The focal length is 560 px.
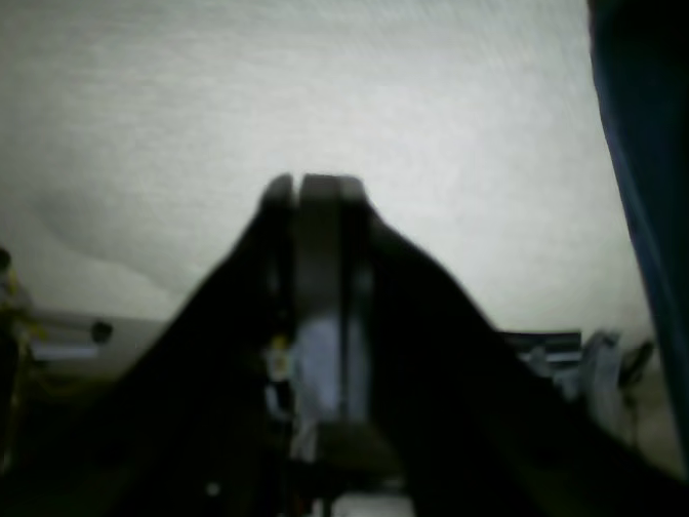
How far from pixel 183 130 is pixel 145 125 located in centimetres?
7.5

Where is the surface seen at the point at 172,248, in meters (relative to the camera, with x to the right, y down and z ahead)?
(-0.436, -0.025, 1.417)

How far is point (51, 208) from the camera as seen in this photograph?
4.332 ft

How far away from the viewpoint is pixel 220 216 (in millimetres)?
1294

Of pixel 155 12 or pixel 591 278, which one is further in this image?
pixel 591 278

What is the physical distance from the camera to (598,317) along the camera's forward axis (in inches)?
53.07

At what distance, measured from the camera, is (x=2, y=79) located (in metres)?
1.019

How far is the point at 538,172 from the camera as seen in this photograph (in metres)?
1.072

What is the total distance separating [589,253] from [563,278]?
9.0 cm

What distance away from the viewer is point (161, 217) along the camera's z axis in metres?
1.317

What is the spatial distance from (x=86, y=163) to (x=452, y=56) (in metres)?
0.786

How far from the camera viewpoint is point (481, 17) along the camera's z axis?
0.840 meters

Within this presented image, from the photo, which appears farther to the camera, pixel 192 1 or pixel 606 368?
pixel 606 368

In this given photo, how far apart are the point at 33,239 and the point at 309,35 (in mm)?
970

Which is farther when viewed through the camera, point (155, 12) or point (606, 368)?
point (606, 368)

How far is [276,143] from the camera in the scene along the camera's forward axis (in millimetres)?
1089

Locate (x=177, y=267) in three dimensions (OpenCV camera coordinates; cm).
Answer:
(-44.4, 2.3, 148.7)

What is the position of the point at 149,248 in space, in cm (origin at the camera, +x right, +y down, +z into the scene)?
(-50.0, -2.5, 142.8)

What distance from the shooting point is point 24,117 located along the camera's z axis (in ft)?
3.582

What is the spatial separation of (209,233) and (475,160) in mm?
652

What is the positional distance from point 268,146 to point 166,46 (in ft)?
0.848
